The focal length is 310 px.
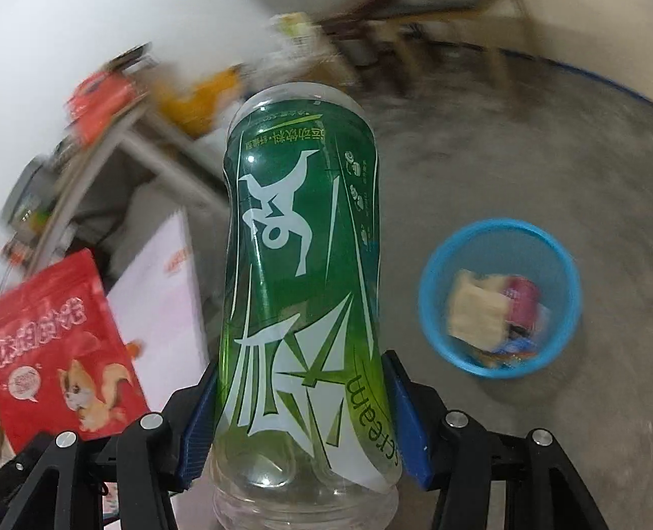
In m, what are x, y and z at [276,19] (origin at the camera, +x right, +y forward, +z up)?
(-0.253, 1.387, 1.448)

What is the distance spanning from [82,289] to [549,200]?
86.5 cm

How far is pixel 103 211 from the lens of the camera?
4.946ft

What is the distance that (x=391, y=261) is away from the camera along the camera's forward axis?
80.5cm

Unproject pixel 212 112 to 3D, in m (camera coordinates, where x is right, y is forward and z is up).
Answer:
(-0.587, 1.444, 0.830)

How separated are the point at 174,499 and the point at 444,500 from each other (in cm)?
28.6

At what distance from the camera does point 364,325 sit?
92 mm

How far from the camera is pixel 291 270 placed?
90 mm

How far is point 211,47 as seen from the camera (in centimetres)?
152.7

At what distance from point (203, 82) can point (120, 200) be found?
84.8 cm

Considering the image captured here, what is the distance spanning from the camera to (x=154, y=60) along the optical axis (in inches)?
55.05

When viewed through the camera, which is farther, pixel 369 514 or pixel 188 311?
pixel 188 311

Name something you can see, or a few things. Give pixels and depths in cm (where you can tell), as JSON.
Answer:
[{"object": "green plastic bottle", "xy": [300, 263], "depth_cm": 9.0}, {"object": "blue bin", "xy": [558, 253], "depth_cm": 36.1}, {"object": "grey concrete floor", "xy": [558, 127]}]

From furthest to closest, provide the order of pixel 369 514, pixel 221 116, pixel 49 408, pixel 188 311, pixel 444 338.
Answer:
pixel 221 116, pixel 444 338, pixel 188 311, pixel 49 408, pixel 369 514

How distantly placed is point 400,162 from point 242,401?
100.2 cm

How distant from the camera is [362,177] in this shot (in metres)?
0.107

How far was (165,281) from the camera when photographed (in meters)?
0.435

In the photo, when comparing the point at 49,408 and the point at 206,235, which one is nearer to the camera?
the point at 49,408
